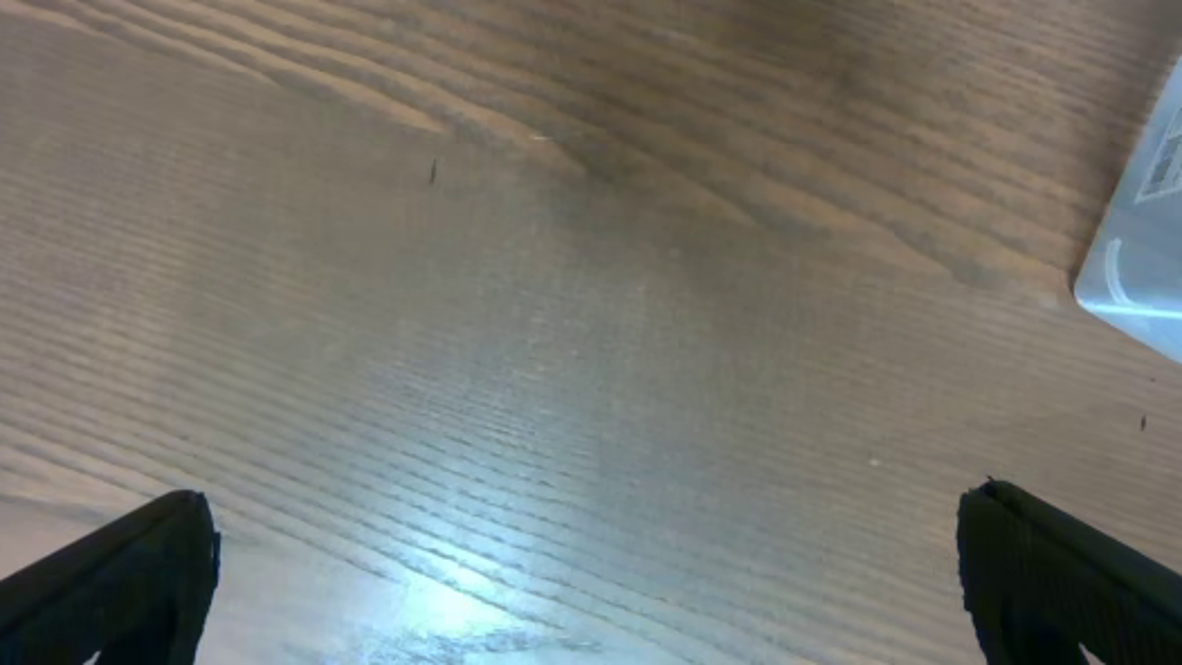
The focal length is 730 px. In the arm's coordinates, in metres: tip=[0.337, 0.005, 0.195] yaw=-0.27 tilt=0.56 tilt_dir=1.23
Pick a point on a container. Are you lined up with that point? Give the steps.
Container: pixel (1178, 279)
Where the gripper would land: (583, 398)
Offset right in the image: about 0.201 m
Offset up in the image: about 0.046 m
Image right, in the arm's axes = (cos(yaw), sin(yaw)) = (cos(-0.27), sin(-0.27)) = (0.964, -0.267)
Image up, in the arm's axes = (-sin(yaw), cos(yaw)) = (0.267, 0.964)
Move = offset right * image right + offset up * image up = 0.201 * (0.964, -0.267) + 0.046 * (0.267, 0.964) = (0.206, -0.009) m
Target = tip + move = (0.337, 0.005) + (0.206, -0.009) = (0.543, -0.004) m
Length of the move = sqrt(0.206^2 + (-0.009)^2) = 0.206 m
Lined up (within 0.02 m)? 0.206 >= 0.02, so no
